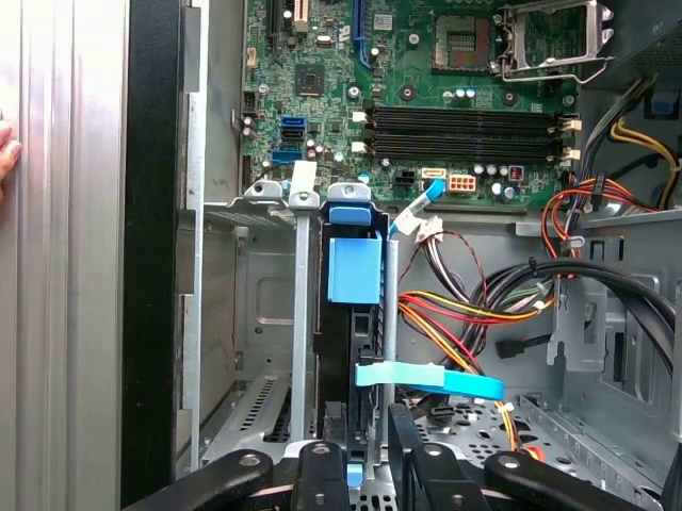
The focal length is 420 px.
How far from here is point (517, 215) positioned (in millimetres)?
318

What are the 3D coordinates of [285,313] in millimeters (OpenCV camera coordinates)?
(-43, 40, 324)

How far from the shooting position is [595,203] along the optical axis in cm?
27.1

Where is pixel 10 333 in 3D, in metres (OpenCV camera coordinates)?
(-0.261, 0.057, 0.328)

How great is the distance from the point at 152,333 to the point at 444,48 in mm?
278

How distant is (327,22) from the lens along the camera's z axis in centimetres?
30.4

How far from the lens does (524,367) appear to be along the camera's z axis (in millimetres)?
327

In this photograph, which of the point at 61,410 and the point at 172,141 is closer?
the point at 172,141

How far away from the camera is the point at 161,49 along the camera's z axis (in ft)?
0.491

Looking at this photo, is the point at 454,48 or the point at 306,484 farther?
the point at 454,48

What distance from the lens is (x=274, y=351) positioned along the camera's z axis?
12.73 inches

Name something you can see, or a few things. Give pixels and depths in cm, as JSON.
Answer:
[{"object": "disk", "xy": [352, 275], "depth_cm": 16.9}]

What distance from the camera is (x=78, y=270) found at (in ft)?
1.076

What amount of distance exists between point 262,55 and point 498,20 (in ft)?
0.568

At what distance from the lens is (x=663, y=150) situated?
0.258m

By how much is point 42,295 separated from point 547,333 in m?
0.394

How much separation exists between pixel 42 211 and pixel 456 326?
0.327 meters

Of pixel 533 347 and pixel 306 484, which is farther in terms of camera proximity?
pixel 533 347
